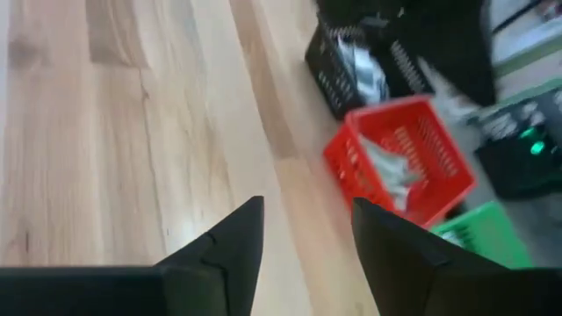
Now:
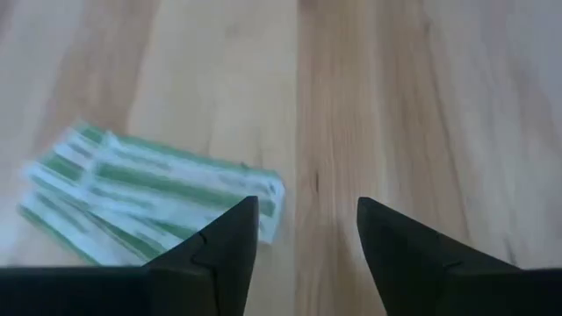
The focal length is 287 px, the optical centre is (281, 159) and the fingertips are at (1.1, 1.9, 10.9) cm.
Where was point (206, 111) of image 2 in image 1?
out of view
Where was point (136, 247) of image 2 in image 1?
out of view
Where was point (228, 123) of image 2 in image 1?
out of view
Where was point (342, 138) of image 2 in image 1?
[59, 197]
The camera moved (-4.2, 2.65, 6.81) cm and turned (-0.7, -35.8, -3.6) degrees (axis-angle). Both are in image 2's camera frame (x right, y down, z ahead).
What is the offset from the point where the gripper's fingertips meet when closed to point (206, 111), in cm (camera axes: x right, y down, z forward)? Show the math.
Same point in image 1: out of view, so can't triangulate
Estimated depth: about 15.7 cm
Right of the camera = (x - centre x) * depth / focal length = (206 - 281) * 15.7 / 287 = -4.1 cm
Down from the camera = (y - centre y) * depth / focal length = (111 - 159) * 15.7 / 287 = -2.6 cm
Offset = (right, down, depth) - fingertips = (-4.1, -2.6, 15.7) - (1.1, 1.9, 10.9) = (-5.2, -4.5, 4.8) cm
Between the fingers? no
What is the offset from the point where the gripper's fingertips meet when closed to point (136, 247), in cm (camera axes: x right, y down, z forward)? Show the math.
Same point in image 1: out of view, so can't triangulate
Estimated depth: about 12.6 cm
Right of the camera = (x - centre x) * depth / focal length = (136 - 281) * 12.6 / 287 = -6.4 cm
Down from the camera = (y - centre y) * depth / focal length = (247 - 159) * 12.6 / 287 = 3.9 cm
Offset = (right, down, depth) - fingertips = (-6.4, 3.9, 12.6) - (1.1, 1.9, 10.9) = (-7.5, 2.0, 1.7) cm
Between the fingers? no
